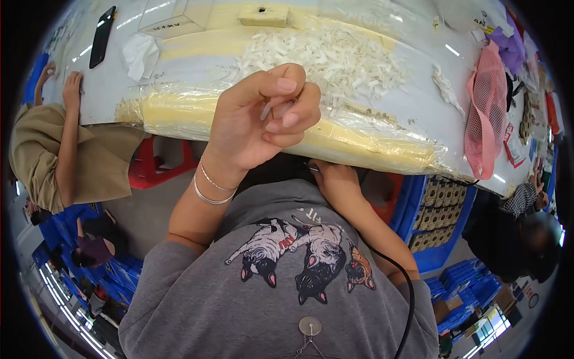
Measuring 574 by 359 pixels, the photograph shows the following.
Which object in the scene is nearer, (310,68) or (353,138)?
(310,68)

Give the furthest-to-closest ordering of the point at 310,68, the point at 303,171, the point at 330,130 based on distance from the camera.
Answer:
the point at 303,171 > the point at 330,130 > the point at 310,68

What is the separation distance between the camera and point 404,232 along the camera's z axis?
0.52m

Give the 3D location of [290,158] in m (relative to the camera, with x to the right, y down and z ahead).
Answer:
(0.003, -0.057, 0.424)

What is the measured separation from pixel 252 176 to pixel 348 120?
11.06 inches

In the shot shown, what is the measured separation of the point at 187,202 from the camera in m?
0.24

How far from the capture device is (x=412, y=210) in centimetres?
49.7

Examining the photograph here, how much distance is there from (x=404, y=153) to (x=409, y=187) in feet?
1.18

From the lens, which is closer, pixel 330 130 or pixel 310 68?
pixel 310 68

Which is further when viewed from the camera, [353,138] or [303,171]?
[303,171]

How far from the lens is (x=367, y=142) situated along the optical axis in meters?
0.24

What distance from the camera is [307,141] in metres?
0.25

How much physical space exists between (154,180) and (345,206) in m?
0.74

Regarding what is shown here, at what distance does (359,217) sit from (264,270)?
0.21m

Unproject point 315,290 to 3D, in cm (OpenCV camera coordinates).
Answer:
(3.1, 12.6, 18.8)

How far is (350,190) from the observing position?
0.33 meters

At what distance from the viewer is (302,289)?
186 millimetres

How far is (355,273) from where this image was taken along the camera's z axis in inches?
8.06

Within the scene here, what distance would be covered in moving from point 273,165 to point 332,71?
270 millimetres

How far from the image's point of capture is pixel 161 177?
671 mm

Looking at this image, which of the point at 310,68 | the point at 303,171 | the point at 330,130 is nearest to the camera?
the point at 310,68

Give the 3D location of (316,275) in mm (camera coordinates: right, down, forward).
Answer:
(34, 110, 199)

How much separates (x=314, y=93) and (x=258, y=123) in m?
0.07
